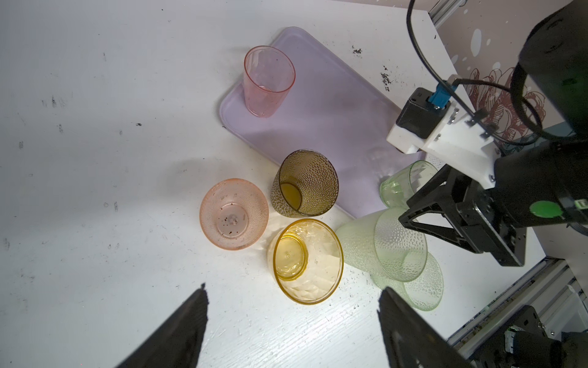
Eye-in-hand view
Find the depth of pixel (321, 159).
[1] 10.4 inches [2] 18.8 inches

[1] 10.4 inches

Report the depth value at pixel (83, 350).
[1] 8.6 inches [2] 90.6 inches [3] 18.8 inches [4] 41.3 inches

[1] 8.6 inches

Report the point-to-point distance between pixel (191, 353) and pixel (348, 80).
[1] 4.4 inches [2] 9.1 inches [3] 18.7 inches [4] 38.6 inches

[3] 18.7 inches

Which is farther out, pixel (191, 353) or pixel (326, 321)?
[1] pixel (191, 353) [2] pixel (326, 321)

[2] pixel (326, 321)

